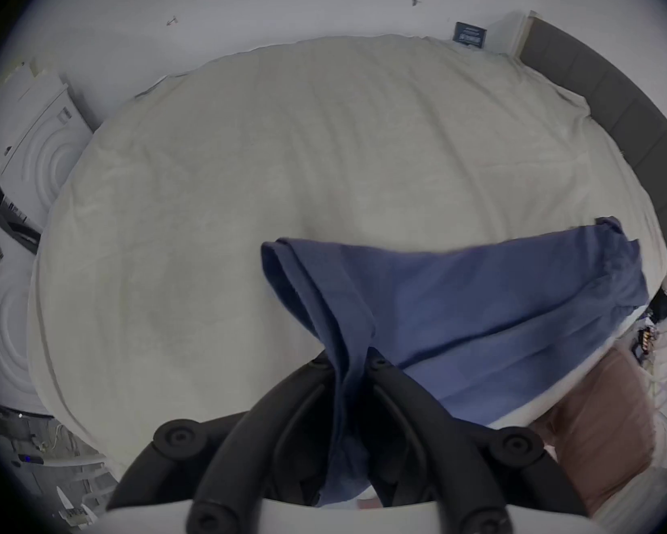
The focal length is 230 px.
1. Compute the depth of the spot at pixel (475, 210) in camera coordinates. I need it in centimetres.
about 24.5 cm
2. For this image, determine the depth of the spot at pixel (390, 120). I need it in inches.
about 12.1 in
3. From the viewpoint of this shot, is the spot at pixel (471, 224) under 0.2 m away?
no
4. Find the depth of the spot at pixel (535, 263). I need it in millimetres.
about 204 mm
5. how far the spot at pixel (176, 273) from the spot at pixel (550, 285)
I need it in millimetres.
about 452 mm
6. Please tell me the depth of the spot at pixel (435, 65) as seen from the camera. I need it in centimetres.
about 40.7 cm
